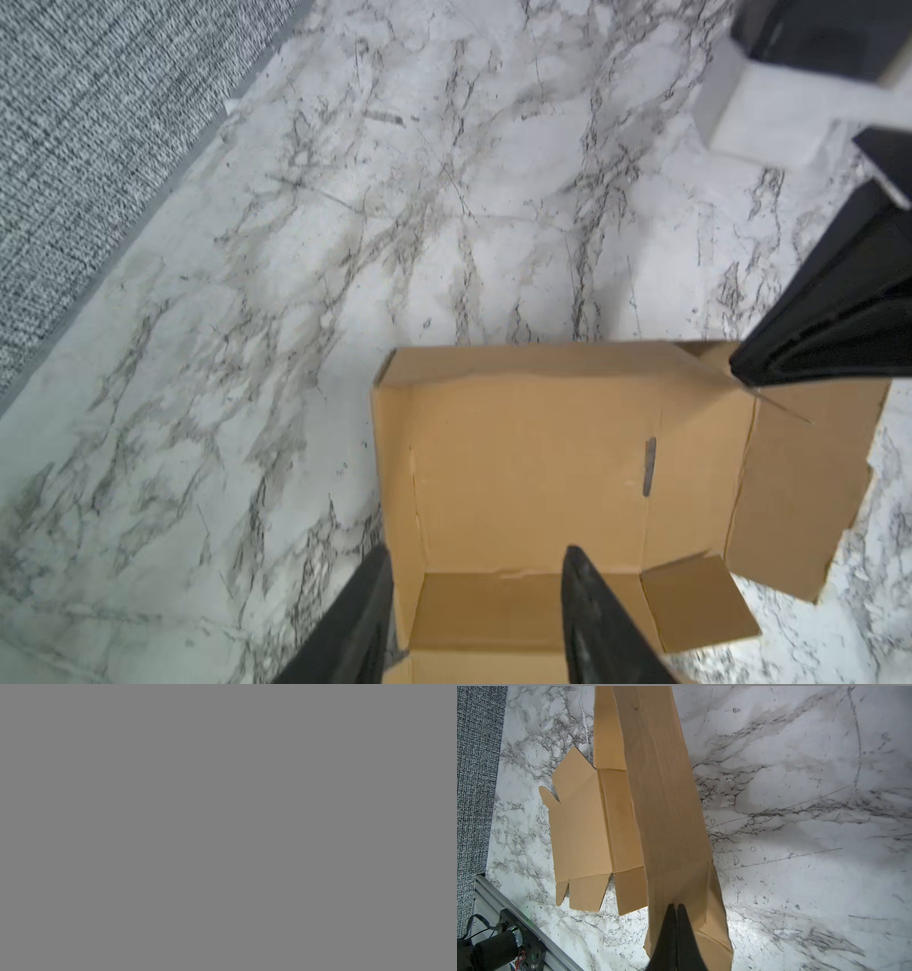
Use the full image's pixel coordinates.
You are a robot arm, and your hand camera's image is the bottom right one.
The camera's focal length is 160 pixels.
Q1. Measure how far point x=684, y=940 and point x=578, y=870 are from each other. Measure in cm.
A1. The distance is about 27.4 cm.

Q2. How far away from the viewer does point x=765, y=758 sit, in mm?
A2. Somewhere near 178 mm.

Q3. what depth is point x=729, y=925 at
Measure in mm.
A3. Around 186 mm.

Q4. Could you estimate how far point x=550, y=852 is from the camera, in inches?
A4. Its depth is about 13.6 in.

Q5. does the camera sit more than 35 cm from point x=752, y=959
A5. No

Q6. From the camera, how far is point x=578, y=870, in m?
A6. 0.276 m, roughly.

